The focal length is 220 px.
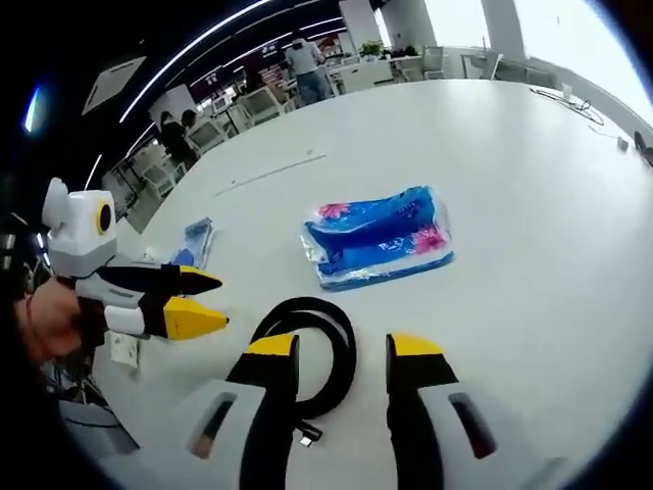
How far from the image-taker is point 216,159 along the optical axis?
0.72 m

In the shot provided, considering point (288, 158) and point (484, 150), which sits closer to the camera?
point (484, 150)

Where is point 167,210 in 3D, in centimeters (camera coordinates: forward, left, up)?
(56.4, 58.2, 9.2)

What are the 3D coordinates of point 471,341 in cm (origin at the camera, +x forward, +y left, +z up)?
(12.8, -10.3, -8.0)

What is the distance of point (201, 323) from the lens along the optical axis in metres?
0.12

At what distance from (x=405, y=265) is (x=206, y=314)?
0.17 metres

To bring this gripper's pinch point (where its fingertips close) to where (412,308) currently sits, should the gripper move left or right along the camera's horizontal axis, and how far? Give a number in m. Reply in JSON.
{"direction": "right", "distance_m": 0.050}

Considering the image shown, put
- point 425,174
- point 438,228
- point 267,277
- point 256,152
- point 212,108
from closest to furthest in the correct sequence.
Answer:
point 438,228 → point 267,277 → point 425,174 → point 256,152 → point 212,108

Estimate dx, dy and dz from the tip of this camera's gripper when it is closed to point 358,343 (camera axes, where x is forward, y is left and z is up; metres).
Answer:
(0.031, -0.005, -0.030)

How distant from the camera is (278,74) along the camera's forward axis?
93.61 inches

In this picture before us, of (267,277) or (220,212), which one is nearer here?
(267,277)

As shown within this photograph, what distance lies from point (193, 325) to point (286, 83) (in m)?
3.31

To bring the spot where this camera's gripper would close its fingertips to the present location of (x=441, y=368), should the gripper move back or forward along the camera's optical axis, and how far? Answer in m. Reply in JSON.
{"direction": "back", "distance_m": 0.066}

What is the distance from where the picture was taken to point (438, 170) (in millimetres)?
269

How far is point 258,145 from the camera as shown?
2.006 ft

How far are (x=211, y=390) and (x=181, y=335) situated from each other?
9.4cm

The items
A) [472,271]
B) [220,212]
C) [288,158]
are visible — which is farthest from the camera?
[288,158]

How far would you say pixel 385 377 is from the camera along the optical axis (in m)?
0.13

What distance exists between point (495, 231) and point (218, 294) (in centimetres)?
33.1

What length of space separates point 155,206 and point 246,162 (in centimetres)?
435.1

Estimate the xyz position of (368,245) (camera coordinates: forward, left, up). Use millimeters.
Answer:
(210, -30, -8)

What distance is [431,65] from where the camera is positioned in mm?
1883

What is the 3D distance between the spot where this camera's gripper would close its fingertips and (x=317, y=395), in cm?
6.7

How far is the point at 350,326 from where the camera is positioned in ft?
0.54

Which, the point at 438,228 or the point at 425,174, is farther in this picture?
the point at 425,174

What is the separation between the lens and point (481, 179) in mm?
235

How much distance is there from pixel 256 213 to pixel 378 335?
0.27m
